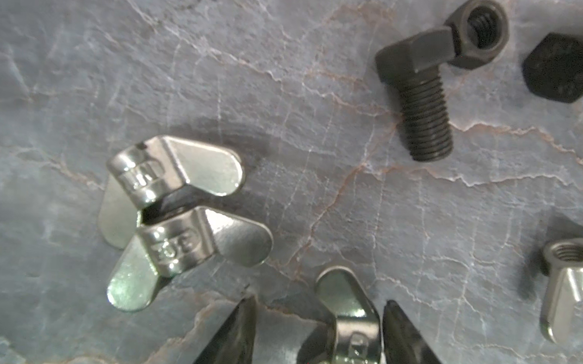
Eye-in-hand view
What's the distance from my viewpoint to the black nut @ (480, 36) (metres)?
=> 0.090 m from the camera.
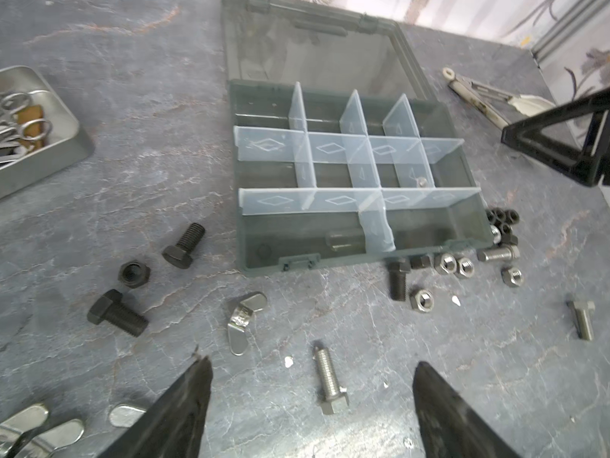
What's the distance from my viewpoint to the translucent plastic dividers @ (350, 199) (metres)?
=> 0.281 m from the camera.
